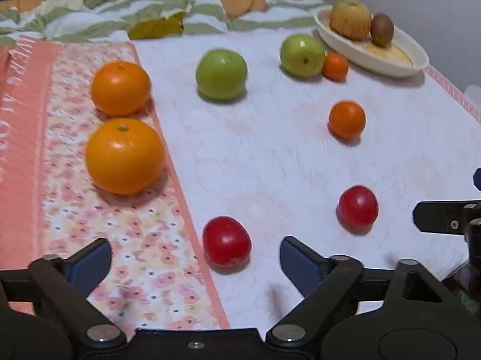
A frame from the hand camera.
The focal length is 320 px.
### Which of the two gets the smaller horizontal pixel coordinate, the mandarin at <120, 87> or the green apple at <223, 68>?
the mandarin

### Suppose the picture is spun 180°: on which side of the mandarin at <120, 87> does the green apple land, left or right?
left

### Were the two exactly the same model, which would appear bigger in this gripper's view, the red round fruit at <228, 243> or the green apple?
the red round fruit

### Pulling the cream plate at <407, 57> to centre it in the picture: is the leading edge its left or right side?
left

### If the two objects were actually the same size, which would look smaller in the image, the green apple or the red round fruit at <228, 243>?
the green apple

